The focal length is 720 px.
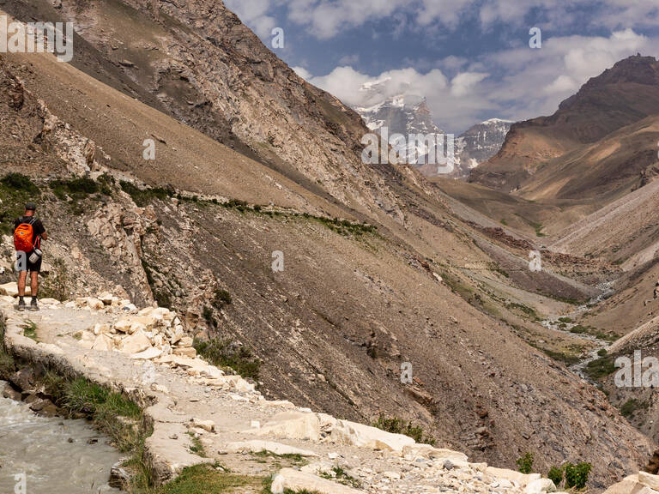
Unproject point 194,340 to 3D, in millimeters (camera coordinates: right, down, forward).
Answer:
(-3831, 2667, 21573)

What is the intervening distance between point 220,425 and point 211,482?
3.04 metres

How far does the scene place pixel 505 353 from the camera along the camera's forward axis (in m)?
45.5

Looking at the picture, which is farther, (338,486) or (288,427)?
(288,427)

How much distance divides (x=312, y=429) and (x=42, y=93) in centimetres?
3607

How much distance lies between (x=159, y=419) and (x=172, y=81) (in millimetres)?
65094

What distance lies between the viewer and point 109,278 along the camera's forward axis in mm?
25243

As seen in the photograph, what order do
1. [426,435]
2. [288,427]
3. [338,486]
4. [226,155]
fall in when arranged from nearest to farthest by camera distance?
[338,486]
[288,427]
[426,435]
[226,155]

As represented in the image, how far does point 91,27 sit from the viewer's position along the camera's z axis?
74405 millimetres

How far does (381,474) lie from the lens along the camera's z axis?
10332 millimetres

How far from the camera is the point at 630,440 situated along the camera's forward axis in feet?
143

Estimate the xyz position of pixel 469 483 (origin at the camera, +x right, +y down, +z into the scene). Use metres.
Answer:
(1.97, 3.28, 10.15)

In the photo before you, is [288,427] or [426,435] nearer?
[288,427]

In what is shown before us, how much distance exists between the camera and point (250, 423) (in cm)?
1257

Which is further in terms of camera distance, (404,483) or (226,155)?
(226,155)

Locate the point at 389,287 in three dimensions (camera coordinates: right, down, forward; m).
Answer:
(3.76, 2.51, 44.95)

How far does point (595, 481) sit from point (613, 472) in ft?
9.06

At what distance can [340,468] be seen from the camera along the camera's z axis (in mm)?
10292

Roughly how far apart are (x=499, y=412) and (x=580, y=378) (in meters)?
20.5

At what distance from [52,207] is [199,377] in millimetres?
14290

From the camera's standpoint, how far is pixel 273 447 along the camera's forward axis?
11043 mm

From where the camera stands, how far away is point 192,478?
370 inches

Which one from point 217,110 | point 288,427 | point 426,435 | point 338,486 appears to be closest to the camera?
point 338,486
